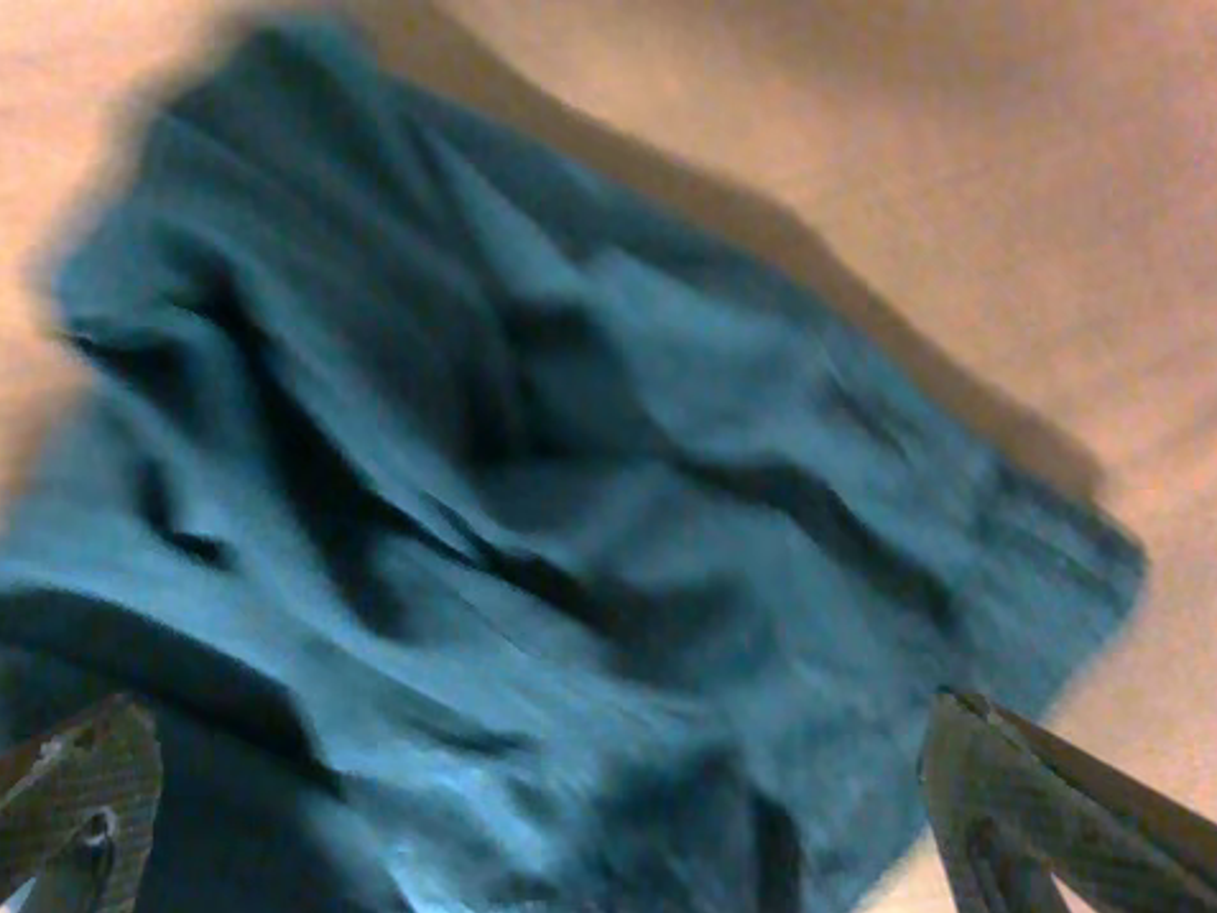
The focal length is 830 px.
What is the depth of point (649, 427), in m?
0.241
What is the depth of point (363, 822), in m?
0.273
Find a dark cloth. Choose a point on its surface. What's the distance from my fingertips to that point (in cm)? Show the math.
Where the fingertips would meet: at (531, 758), depth ≈ 9.5 cm
Dark cloth: at (531, 552), depth ≈ 23.8 cm
Ahead = object depth - fingertip depth = 23.8 - 9.5 = 14.3 cm
Right of the fingertips ≈ 0.0 cm
Down from the fingertips ≈ -0.7 cm
Total distance = sqrt(ahead^2 + right^2 + down^2) = sqrt(14.3^2 + 0.0^2 + (-0.7)^2) = 14.3 cm
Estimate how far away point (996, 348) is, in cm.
23.5
